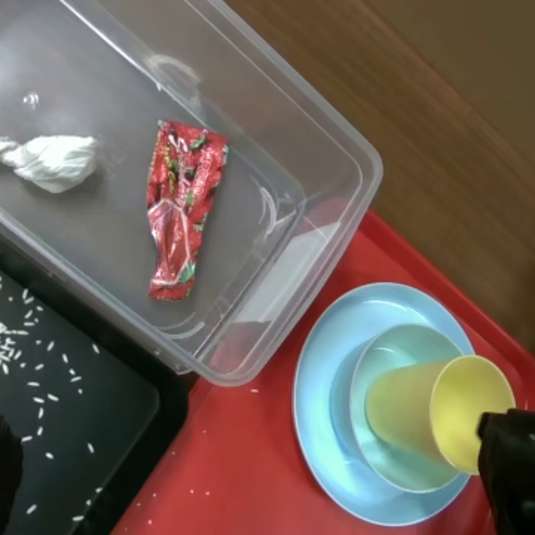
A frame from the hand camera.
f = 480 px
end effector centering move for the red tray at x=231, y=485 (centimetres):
left by 1.3 / down by 21.1
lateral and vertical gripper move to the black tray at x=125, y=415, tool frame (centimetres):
left by 8.2 / down by 15.5
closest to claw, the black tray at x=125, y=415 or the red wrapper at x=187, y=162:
black tray
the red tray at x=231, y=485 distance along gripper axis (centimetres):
16.4
